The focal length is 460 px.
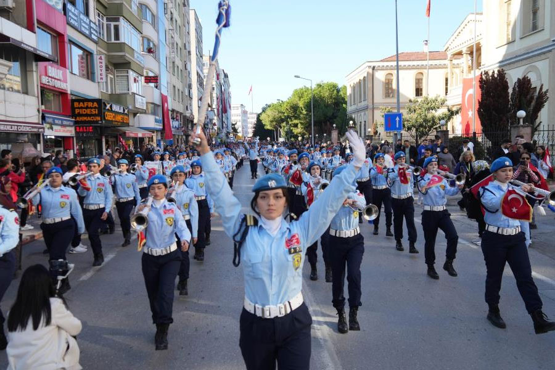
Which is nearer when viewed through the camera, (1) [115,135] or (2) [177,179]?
(2) [177,179]

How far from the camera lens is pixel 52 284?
132 inches

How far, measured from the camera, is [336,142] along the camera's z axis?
49.2 m

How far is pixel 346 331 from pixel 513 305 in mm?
2478

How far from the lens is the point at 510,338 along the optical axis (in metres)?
5.07

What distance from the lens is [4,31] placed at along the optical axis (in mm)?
15477

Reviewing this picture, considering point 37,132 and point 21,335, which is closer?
point 21,335

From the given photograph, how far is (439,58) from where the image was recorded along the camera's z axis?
5906 centimetres

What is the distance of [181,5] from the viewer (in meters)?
56.9

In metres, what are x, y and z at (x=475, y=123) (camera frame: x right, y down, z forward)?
(14.23, -4.45, 32.78)

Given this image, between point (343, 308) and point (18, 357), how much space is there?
348cm

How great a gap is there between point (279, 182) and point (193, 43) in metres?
75.2

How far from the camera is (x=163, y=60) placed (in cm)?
4206

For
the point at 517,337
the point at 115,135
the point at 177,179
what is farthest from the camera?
the point at 115,135

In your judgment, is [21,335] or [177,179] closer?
[21,335]

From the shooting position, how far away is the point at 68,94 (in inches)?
865

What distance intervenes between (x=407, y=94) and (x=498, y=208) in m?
56.9

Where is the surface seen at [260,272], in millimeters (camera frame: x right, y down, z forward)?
(-112, 574, 3004)

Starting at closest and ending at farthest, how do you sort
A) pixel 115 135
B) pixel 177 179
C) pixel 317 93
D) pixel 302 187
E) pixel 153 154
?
pixel 177 179
pixel 302 187
pixel 153 154
pixel 115 135
pixel 317 93

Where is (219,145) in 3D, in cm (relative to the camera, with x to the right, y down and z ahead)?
(-805, -555, 6378)

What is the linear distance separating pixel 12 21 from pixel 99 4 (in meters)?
11.5

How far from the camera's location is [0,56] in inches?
671

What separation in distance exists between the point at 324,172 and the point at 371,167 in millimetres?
10245
